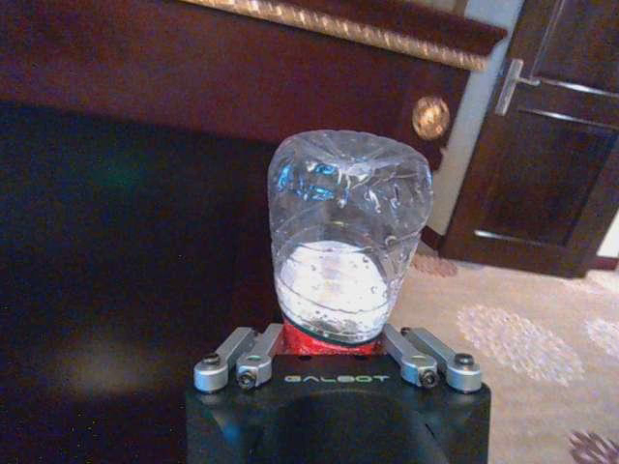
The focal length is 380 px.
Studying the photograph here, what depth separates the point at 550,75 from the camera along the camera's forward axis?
1482mm

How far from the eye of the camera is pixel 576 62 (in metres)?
1.473

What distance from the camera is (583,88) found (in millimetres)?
1498

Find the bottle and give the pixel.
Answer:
(348,232)

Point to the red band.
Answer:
[302, 341]
